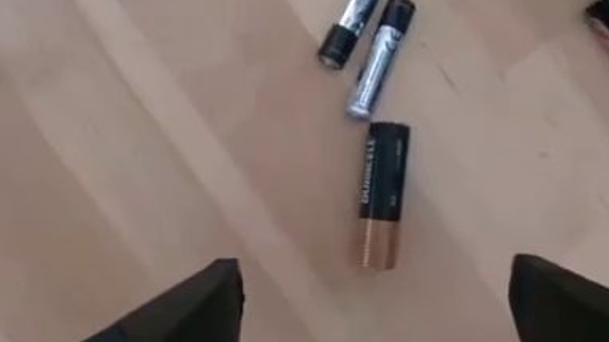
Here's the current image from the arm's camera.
The range from the camera to the point at (298,168) is 179 mm.
The real-world distance between the point at (394,84) and the black-and-copper battery @ (381,192) is approximately 41 mm.
From the viewpoint of this photo, the point at (151,5) is 181 mm away.
From where the picture was taken, the black-and-copper battery @ (381,192) is about 167 mm away.
The point at (422,105) and the point at (151,5) sit about 99 mm from each other.
The camera depth at the point at (606,219) is 181 mm.
